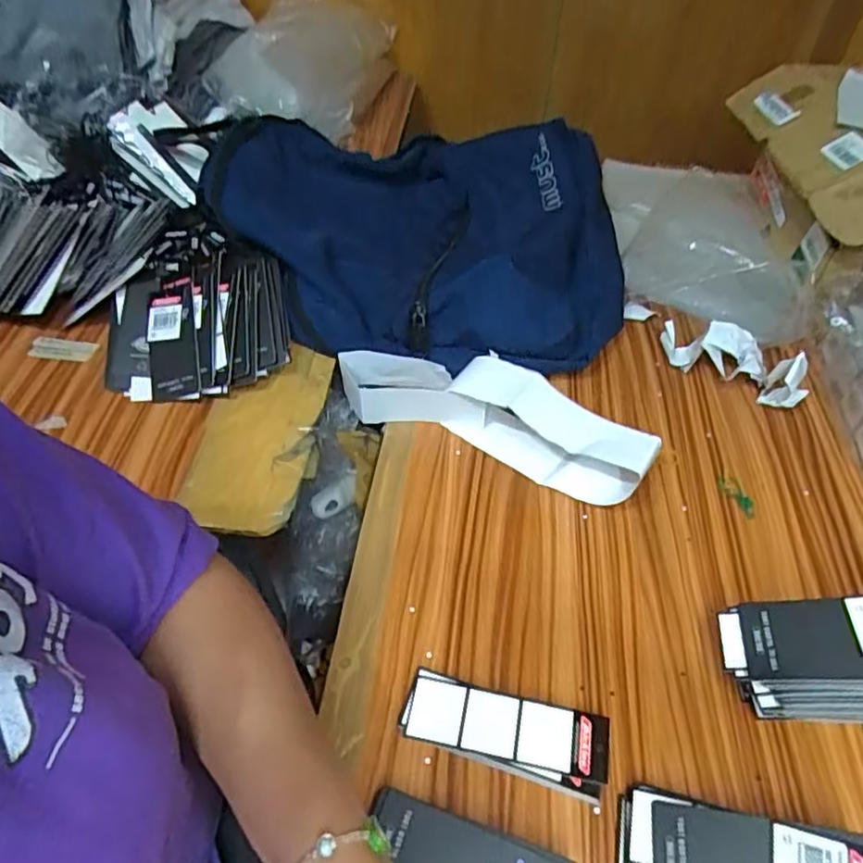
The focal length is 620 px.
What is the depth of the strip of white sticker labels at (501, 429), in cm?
52.7
